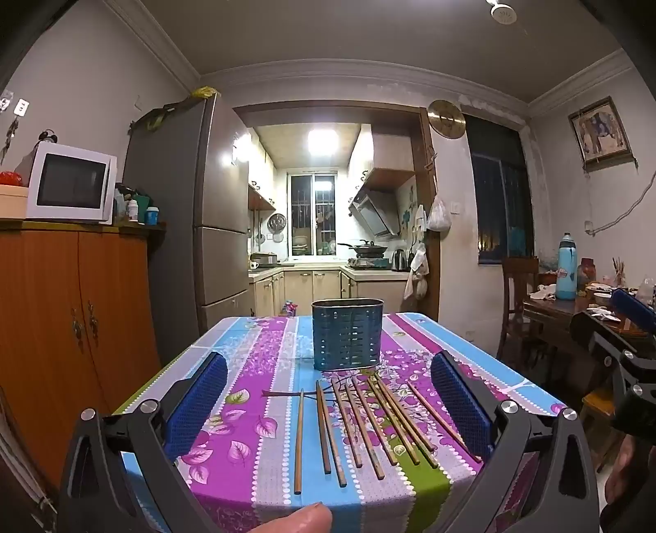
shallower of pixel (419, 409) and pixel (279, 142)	pixel (419, 409)
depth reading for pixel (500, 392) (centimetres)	35
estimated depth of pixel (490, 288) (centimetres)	170
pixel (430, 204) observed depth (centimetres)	165
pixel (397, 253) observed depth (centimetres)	224
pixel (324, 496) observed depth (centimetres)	19
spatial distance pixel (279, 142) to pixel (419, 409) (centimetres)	306
